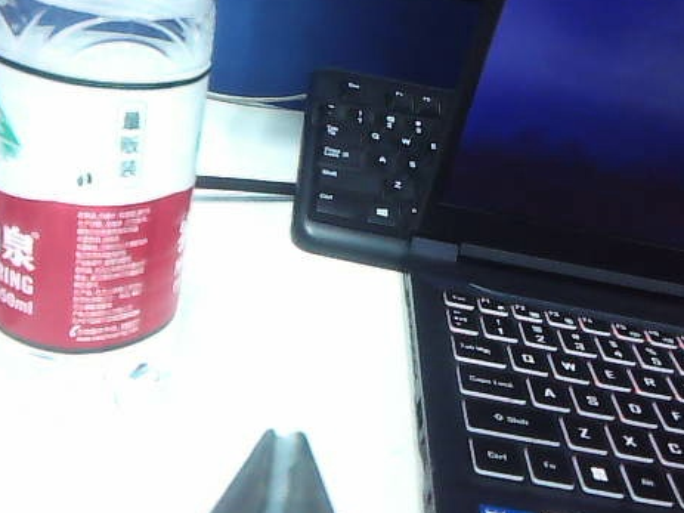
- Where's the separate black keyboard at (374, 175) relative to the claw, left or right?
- right
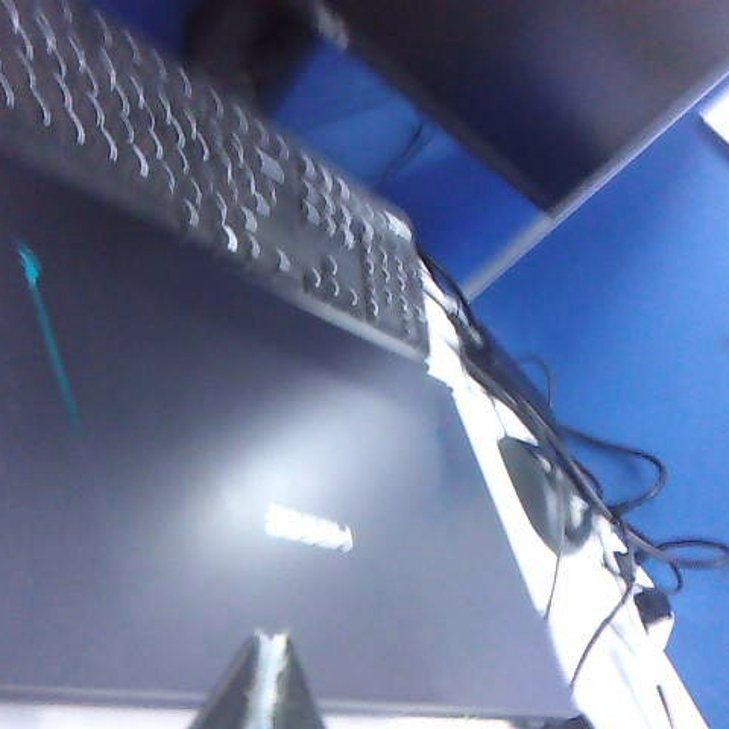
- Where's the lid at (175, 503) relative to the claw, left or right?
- left
